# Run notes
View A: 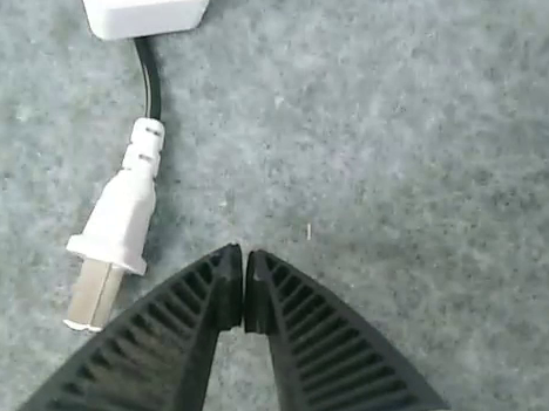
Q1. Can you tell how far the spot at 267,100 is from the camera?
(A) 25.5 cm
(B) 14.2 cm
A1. (B) 14.2 cm

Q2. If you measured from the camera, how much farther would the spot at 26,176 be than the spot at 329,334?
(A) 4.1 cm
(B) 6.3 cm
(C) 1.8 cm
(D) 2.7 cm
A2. (A) 4.1 cm

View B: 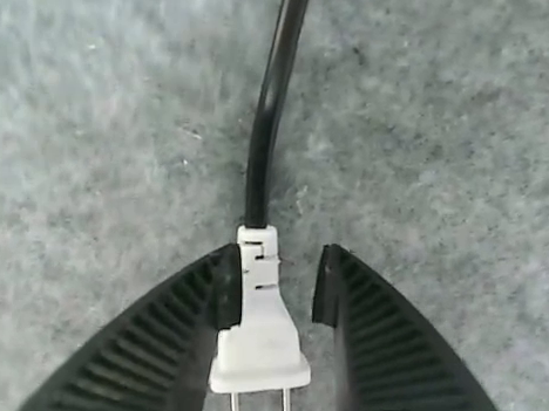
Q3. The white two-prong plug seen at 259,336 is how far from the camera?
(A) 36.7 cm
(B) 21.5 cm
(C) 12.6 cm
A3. (C) 12.6 cm

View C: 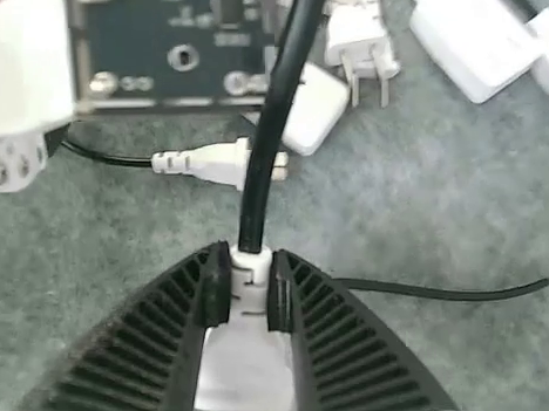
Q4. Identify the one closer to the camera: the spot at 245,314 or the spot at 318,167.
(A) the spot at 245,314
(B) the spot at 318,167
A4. (A) the spot at 245,314

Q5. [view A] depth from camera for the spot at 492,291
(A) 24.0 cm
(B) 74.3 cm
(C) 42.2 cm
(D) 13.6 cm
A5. (D) 13.6 cm

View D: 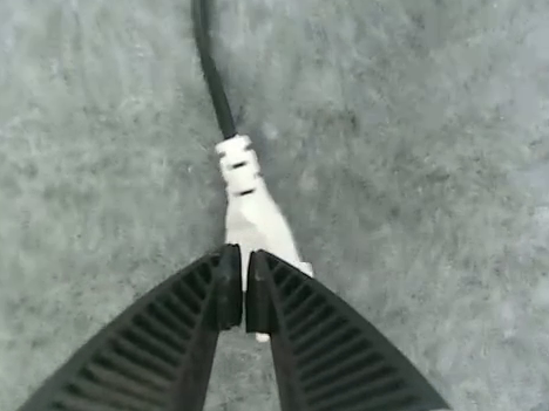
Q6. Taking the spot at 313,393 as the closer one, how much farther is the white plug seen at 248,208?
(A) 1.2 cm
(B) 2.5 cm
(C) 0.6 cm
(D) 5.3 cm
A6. (D) 5.3 cm

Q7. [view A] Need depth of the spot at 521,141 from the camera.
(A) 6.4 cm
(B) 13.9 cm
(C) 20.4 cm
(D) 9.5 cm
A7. (B) 13.9 cm

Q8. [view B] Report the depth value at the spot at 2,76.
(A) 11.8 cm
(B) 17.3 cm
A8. (A) 11.8 cm

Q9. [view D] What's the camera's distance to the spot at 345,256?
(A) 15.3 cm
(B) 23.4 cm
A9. (A) 15.3 cm

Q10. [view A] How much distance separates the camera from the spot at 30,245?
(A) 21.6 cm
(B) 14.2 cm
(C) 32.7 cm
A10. (B) 14.2 cm

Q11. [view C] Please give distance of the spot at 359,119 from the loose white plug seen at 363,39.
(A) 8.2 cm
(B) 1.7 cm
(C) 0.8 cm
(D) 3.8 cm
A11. (D) 3.8 cm

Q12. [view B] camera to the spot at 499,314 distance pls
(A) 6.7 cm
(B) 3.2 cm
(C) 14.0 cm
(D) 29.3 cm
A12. (C) 14.0 cm

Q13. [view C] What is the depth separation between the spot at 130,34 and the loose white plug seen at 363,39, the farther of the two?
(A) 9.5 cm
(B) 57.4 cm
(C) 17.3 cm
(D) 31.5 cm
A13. (A) 9.5 cm

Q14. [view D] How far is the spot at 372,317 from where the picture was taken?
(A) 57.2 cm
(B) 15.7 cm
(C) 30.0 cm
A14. (B) 15.7 cm

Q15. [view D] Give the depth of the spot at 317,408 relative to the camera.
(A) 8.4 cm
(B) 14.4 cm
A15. (A) 8.4 cm

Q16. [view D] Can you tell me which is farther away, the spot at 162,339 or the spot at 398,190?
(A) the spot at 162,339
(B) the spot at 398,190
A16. (B) the spot at 398,190

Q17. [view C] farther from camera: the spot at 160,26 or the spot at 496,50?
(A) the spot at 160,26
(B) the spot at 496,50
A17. (B) the spot at 496,50

